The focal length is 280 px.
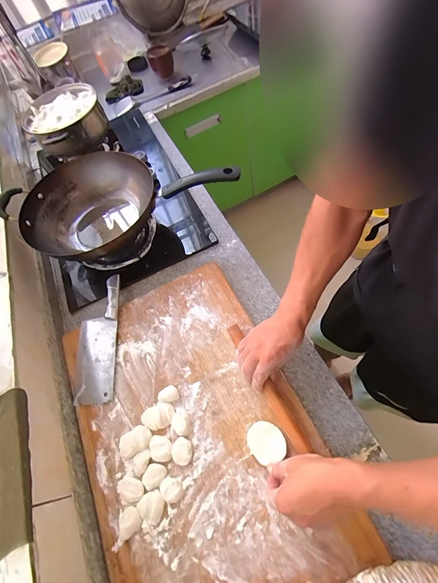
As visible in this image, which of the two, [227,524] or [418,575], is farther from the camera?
[227,524]

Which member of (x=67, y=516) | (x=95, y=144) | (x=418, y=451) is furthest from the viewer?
(x=95, y=144)

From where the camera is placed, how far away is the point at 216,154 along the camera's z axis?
136.1cm

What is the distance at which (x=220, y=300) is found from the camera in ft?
2.019

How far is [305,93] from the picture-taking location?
1.336 meters

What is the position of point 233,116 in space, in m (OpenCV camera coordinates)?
(0.063, -0.769, 1.227)

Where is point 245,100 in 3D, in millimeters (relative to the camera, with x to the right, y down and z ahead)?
(115, -820, 1198)

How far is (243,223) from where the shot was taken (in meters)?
1.845

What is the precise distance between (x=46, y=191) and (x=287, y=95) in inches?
45.87

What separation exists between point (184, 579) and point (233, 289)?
50.0cm

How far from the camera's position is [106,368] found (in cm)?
57.5

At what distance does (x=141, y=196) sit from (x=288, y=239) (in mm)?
1420

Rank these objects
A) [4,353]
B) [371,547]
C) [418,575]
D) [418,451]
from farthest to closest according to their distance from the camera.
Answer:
[418,451] > [4,353] > [371,547] > [418,575]

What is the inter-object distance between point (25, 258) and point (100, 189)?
262 mm

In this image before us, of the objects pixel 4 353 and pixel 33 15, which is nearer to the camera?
pixel 4 353

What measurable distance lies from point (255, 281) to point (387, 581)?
0.501 metres

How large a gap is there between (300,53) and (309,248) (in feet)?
3.970

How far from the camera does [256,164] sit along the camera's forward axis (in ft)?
4.965

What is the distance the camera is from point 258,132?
1.362 meters

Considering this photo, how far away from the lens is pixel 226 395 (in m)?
0.525

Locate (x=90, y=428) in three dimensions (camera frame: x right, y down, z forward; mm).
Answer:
(-245, 262, 534)

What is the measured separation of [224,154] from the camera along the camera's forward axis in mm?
1381

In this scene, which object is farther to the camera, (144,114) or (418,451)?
(144,114)
